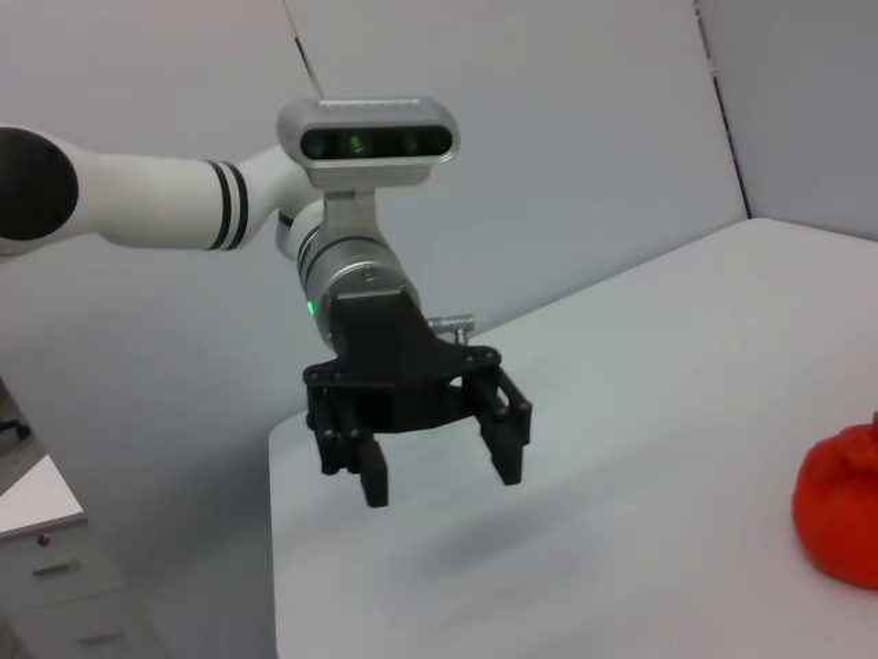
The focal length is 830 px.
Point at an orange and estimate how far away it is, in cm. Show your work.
Position in the image: (840, 510)
Endpoints: (834, 435), (834, 577)
Span in the image = 577 − 435 = 142 px
Real span ≈ 6.9 cm
Distance = focal length × real span / span in the image = 830 × 6.9 / 142 = 40.3 cm
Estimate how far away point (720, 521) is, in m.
0.490
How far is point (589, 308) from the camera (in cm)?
87.0
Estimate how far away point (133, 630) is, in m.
1.548
